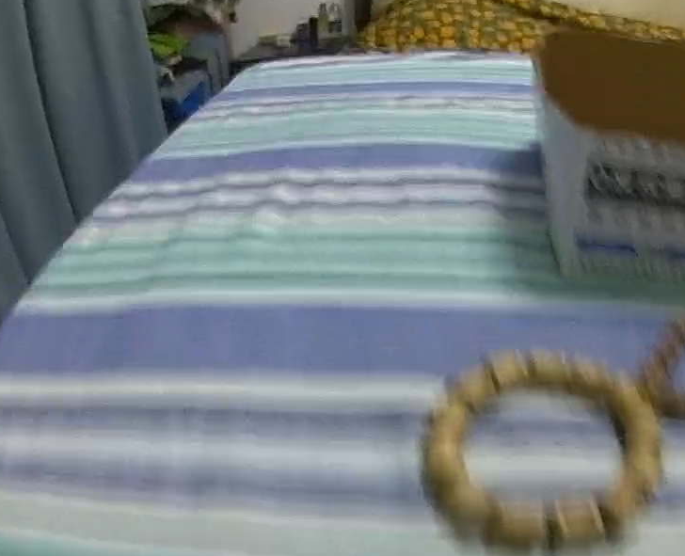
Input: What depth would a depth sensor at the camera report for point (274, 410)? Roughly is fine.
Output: 0.22 meters
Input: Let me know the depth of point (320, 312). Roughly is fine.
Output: 0.27 meters
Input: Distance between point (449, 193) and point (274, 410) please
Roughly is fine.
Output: 0.20 meters
